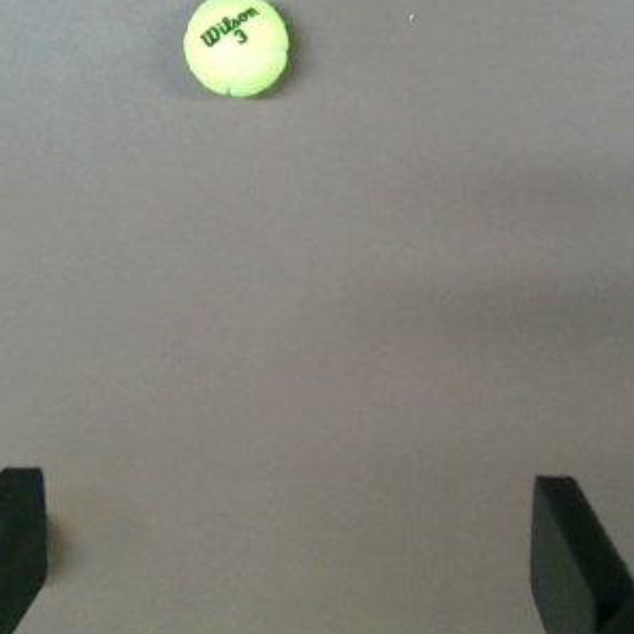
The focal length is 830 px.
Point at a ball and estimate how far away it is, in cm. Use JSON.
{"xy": [238, 35], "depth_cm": 52.8}
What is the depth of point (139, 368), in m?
0.63
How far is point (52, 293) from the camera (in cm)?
61.7
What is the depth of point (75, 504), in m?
0.64
